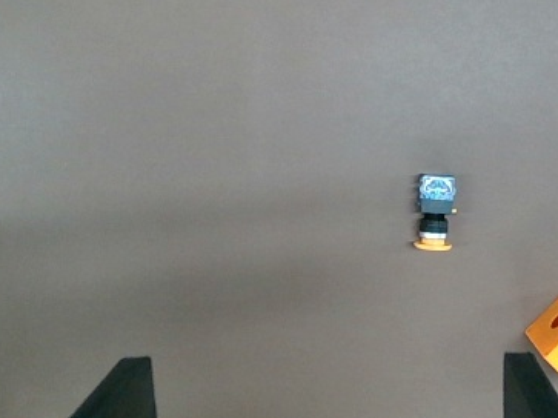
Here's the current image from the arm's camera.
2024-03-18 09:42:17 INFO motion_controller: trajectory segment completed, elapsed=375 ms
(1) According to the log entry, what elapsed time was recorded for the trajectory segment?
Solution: The recorded elapsed time was 375 ms.
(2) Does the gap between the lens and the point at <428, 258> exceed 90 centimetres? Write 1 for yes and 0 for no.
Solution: 0
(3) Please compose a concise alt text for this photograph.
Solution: A small component with a yellow-orange end lies on a plain grey surface, with dark gripper tips in the foreground.
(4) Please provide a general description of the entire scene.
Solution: The photo shows a mostly bare, plain grey surface. A small device with a blue-patterned block, a dark middle section and a yellow-orange disc at one end lies towards the right. Part of an orange object appears at the right edge, and dark gripper tips are visible along the bottom.
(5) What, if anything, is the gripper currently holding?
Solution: Nothing; the gripper is empty.
